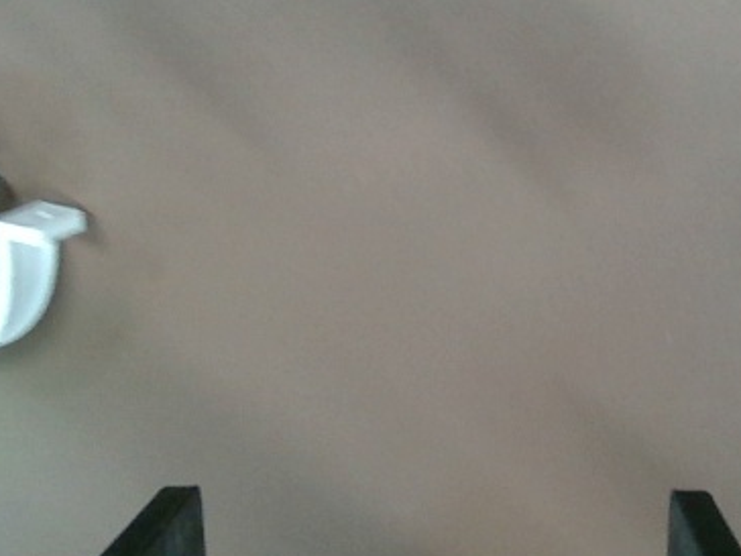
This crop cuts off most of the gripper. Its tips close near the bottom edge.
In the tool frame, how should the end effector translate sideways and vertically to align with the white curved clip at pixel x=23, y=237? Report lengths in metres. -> 0.172 metres to the left; 0.048 metres up
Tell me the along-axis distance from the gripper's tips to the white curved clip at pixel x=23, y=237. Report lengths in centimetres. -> 15.0 centimetres
